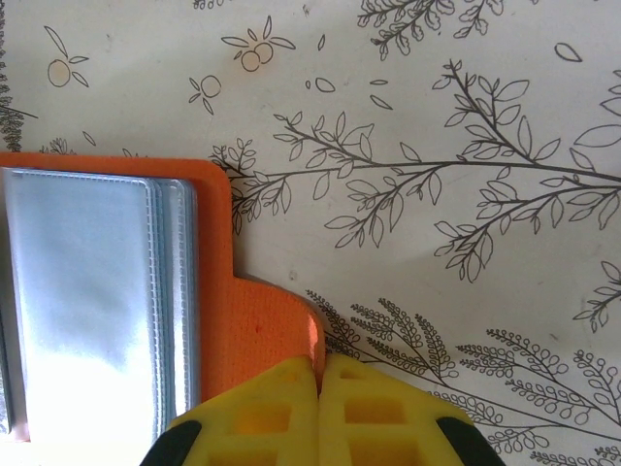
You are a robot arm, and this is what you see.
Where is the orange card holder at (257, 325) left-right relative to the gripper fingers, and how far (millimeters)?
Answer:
left 16 millimeters
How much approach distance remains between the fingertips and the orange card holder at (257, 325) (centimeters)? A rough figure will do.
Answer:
1 centimeter
